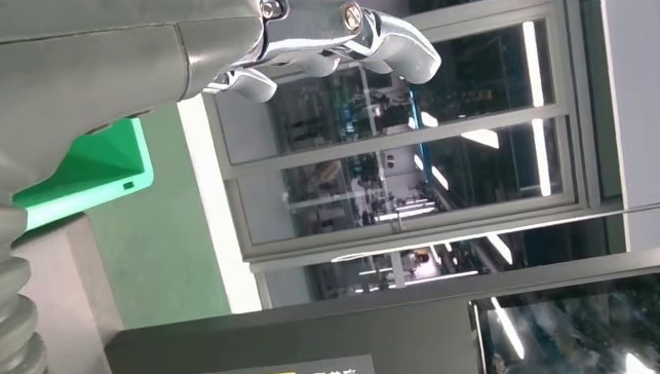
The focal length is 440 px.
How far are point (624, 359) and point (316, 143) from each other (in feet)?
7.713

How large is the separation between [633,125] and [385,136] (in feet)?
4.123

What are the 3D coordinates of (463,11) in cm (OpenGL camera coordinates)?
(72.1, 94.8, -239.5)

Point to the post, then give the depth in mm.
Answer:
[316,364], 464 mm

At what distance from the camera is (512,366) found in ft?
1.430

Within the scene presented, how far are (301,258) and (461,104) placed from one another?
1.323 m

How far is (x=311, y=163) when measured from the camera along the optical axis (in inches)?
107.44

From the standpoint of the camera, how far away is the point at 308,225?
2.806 metres

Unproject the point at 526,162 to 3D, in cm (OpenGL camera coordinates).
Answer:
(113.1, 14.0, -256.6)

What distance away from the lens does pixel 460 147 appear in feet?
8.529

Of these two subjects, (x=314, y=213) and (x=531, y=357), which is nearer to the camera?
(x=531, y=357)

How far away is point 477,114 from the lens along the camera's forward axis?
100.43 inches

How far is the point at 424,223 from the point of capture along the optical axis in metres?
2.675

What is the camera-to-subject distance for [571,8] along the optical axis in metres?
2.306

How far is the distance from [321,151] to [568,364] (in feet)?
7.589

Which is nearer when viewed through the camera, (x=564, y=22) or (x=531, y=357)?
(x=531, y=357)

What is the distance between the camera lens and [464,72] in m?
2.517
